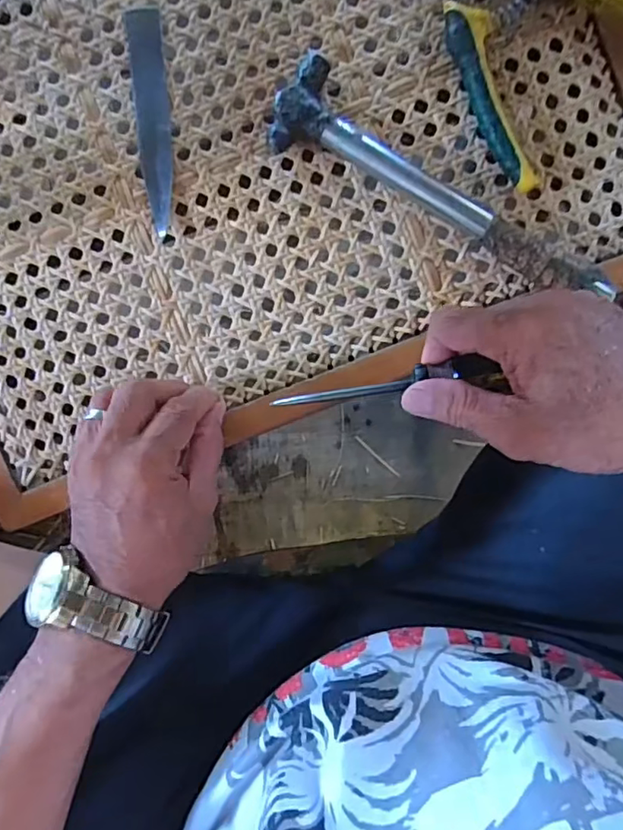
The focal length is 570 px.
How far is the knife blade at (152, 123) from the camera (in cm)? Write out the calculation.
Edge pixels: (140, 7), (166, 236)
True span parallel to the image plane ≈ 14.7 cm
Apparent span = sqrt((166 - 140)^2 + (236 - 7)^2) = 230 px
Depth = focal length * true span / apparent span = 570 * 14.7 / 230 = 36.4 cm
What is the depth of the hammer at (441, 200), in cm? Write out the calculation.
Edge pixels: (303, 56), (614, 298)
True span parallel to the image plane ≈ 24.5 cm
Apparent span = sqrt((614 - 303)^2 + (298 - 56)^2) = 394 px
Depth = focal length * true span / apparent span = 570 * 24.5 / 394 = 35.4 cm
